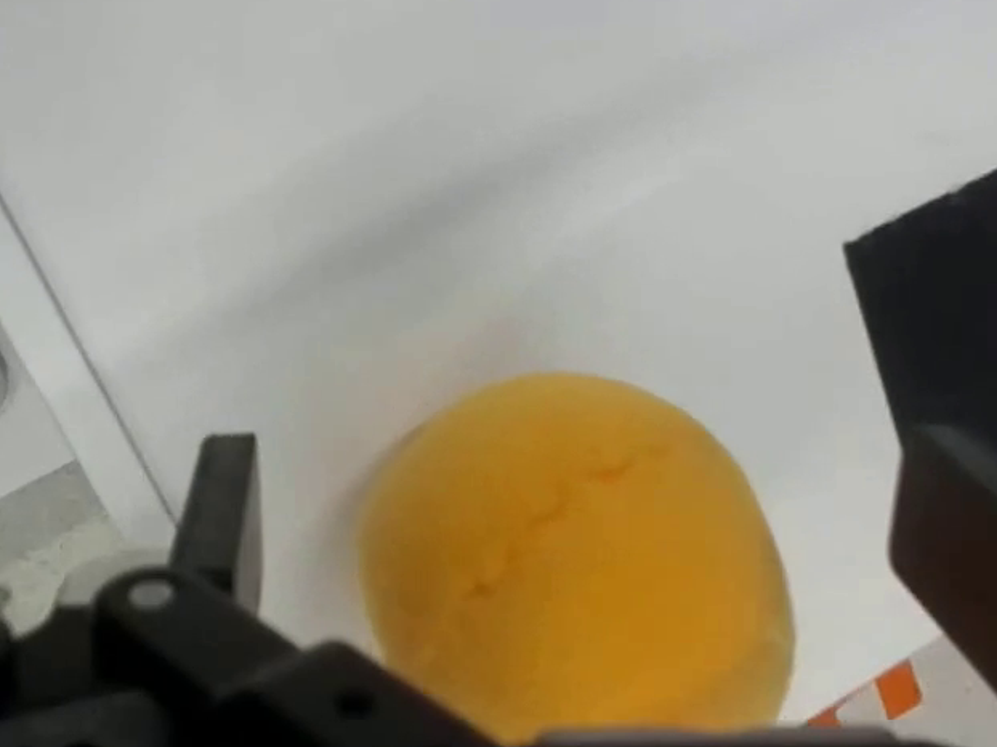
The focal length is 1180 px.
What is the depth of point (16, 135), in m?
0.183
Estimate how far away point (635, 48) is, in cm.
20.8
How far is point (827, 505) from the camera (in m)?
0.239
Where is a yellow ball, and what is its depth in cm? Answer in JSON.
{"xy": [568, 553], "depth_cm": 16.2}
